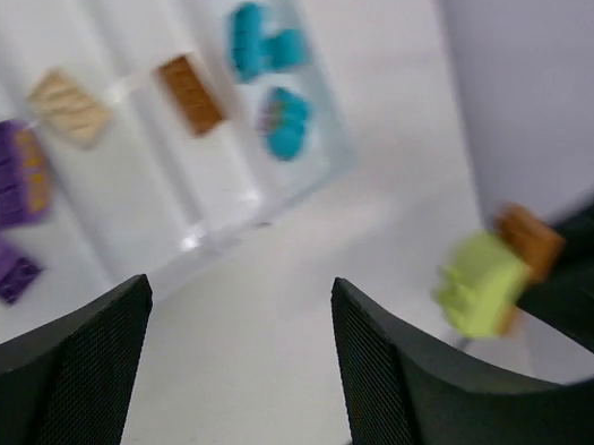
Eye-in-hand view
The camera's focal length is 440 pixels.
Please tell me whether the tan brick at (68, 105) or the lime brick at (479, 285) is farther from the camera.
tan brick
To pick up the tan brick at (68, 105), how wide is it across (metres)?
0.039
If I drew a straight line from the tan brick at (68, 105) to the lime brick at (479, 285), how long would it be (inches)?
11.8
